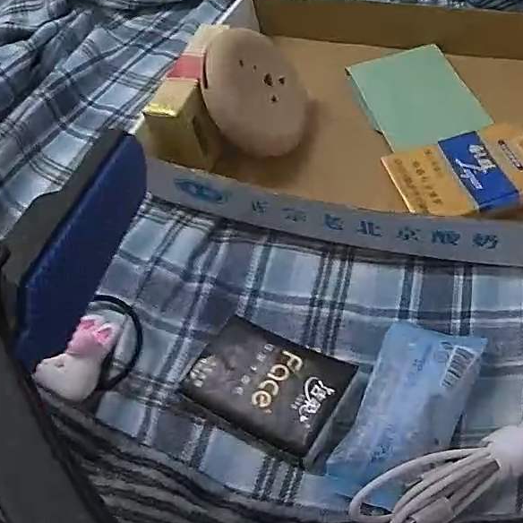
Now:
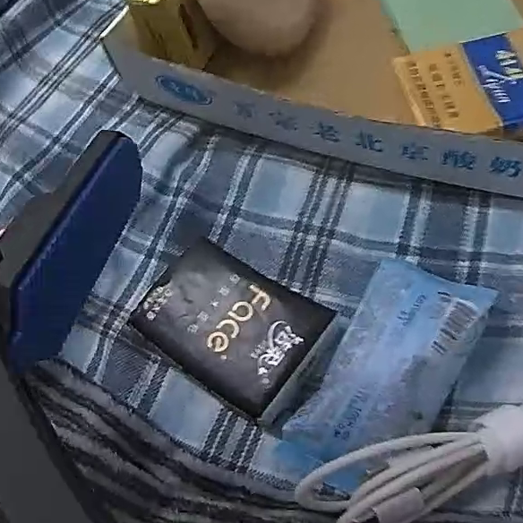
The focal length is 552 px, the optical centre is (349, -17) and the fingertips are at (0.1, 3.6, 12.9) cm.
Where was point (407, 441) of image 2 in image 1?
[432, 457]
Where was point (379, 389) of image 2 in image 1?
[404, 420]
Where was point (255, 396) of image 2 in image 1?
[300, 439]
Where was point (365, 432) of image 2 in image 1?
[398, 455]
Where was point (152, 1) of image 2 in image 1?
[170, 114]
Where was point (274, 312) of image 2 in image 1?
[307, 370]
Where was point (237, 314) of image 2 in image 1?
[275, 374]
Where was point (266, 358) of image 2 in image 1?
[305, 408]
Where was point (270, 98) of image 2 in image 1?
[282, 195]
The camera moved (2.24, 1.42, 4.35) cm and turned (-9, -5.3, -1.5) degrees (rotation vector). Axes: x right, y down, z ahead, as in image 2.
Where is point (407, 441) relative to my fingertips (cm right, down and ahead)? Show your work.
In image 1: (432, 457)
Lens distortion: too large to triangulate
Depth ≈ 11.1 cm
Right of the camera ≈ 1.6 cm
Down from the camera ≈ 12.5 cm
Offset = (right, down, depth) - fingertips = (1.6, 12.5, 11.1) - (0.1, 3.6, 12.9) = (1.5, 8.9, -1.8) cm
Between the fingers? no
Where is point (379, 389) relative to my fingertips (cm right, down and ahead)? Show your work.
In image 1: (404, 420)
Lens distortion: too large to triangulate
Depth ≈ 13.0 cm
Right of the camera ≈ 0.9 cm
Down from the camera ≈ 12.0 cm
Offset = (right, down, depth) - fingertips = (0.9, 12.0, 13.0) - (0.1, 3.6, 12.9) = (0.8, 8.4, 0.1) cm
Between the fingers? no
